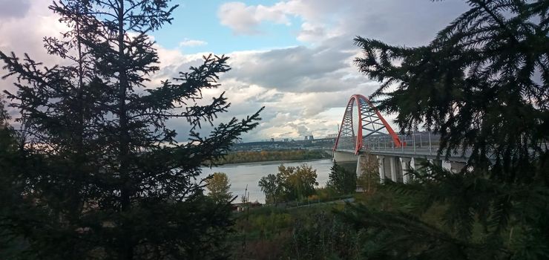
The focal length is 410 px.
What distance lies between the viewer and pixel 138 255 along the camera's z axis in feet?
15.3

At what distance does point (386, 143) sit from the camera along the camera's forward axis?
1892 inches

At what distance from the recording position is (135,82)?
5273mm

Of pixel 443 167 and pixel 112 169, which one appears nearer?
pixel 443 167

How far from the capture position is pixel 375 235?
5.31 feet

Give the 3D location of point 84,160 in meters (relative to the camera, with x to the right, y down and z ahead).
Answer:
(-2.05, 0.33, 4.45)

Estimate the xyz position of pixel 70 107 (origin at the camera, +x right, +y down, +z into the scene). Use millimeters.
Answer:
(-2403, -266, 4859)

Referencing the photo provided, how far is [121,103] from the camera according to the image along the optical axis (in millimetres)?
5047

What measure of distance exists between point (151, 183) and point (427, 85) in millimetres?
3619

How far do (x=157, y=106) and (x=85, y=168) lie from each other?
1200 mm

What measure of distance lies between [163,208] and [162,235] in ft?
0.95

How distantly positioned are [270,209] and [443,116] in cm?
1490

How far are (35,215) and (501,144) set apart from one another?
4.12 meters

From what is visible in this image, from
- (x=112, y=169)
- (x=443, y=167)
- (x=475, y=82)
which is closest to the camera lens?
(x=443, y=167)

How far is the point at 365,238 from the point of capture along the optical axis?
167cm

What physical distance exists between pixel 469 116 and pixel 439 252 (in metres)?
1.21

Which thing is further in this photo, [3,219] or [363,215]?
[3,219]

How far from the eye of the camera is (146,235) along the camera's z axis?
4.29m

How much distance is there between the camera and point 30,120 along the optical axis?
4.70 m

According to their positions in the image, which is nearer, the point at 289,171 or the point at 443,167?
the point at 443,167

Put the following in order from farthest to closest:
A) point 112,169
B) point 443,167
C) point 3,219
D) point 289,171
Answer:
point 289,171
point 112,169
point 3,219
point 443,167

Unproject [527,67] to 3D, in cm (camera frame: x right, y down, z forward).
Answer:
(128, -31, 209)

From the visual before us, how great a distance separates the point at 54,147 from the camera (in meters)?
5.15
